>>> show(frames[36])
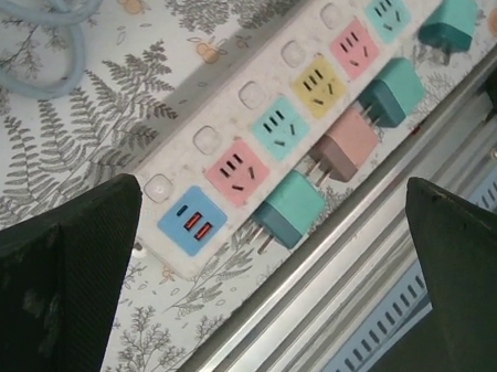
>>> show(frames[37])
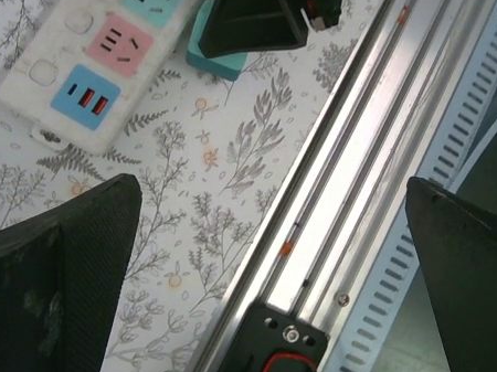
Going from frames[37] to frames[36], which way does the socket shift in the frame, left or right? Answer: right
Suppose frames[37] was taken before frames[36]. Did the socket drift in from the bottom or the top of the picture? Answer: the top
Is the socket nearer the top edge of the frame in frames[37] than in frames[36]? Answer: yes
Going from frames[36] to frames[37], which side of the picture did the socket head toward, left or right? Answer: left
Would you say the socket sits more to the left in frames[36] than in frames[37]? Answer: no
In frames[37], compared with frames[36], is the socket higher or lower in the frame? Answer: higher
